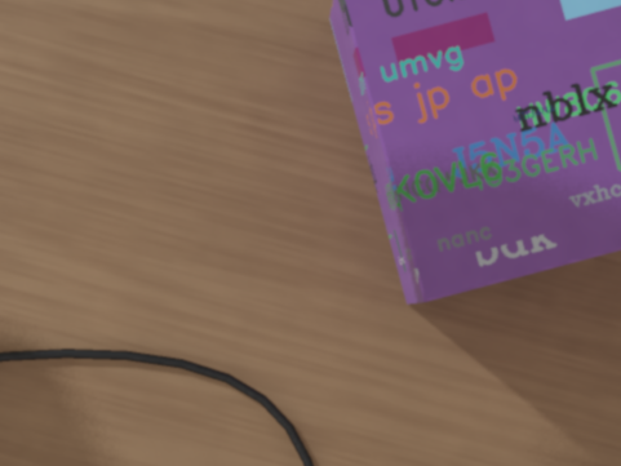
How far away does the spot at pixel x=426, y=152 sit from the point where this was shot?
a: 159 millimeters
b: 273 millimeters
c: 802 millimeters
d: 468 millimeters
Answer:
d: 468 millimeters
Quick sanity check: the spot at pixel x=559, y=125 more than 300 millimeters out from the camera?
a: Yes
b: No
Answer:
a: Yes
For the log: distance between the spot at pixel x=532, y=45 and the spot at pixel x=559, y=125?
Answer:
25 millimeters
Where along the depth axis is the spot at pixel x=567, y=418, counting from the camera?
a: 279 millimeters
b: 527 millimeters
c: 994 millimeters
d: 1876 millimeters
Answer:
b: 527 millimeters
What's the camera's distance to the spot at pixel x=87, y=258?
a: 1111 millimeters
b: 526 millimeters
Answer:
b: 526 millimeters
